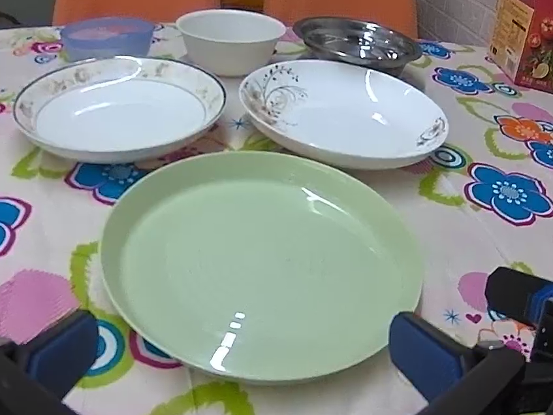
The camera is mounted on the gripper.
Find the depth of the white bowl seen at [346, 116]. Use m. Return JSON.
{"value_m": 0.448}

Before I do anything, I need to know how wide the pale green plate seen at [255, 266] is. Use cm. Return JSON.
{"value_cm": 18.1}

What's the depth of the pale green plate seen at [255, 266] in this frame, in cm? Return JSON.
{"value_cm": 28.3}

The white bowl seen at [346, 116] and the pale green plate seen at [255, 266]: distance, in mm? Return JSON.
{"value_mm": 220}

